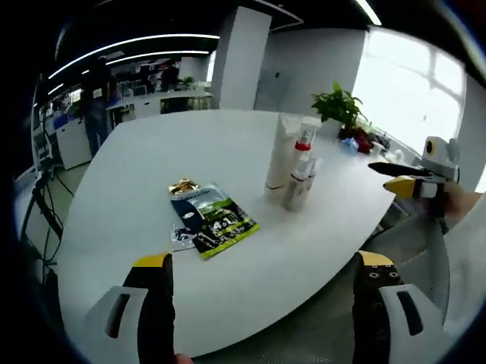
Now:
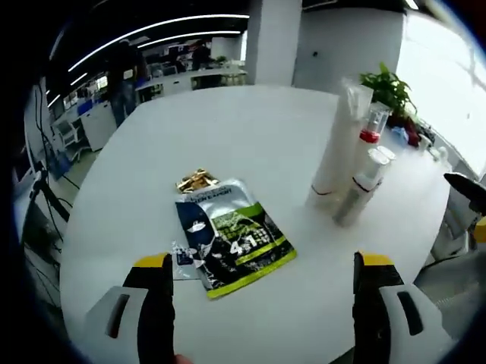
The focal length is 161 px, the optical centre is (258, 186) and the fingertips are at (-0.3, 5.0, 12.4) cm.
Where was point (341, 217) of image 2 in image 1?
[287, 202]
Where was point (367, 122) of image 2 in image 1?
[300, 137]
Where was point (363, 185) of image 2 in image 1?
[297, 177]
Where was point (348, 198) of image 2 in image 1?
[289, 187]
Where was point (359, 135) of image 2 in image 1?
[294, 146]
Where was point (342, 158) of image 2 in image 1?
[283, 163]
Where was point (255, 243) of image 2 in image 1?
[230, 222]
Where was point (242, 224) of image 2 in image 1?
[220, 211]
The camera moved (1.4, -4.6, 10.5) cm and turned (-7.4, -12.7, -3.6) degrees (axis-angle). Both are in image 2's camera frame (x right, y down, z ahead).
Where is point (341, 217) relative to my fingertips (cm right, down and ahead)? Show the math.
In image 1: (287, 202)
Lens distortion: too large to triangulate
Depth by eye ≈ 20.6 cm
Right of the camera ≈ 11.7 cm
Down from the camera ≈ 4.3 cm
Offset = (right, down, depth) - fingertips = (11.7, 4.3, 20.6) - (-0.3, 5.0, 12.4) = (12.0, -0.7, 8.2) cm
Would closing now pinch that exact spot? no
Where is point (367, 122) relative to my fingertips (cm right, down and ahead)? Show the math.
In image 1: (300, 137)
Lens distortion: too large to triangulate
Depth by eye ≈ 16.1 cm
Right of the camera ≈ 13.9 cm
Down from the camera ≈ -8.3 cm
Offset = (right, down, depth) - fingertips = (13.9, -8.3, 16.1) - (-0.3, 5.0, 12.4) = (14.2, -13.3, 3.7) cm
Would closing now pinch that exact spot? no
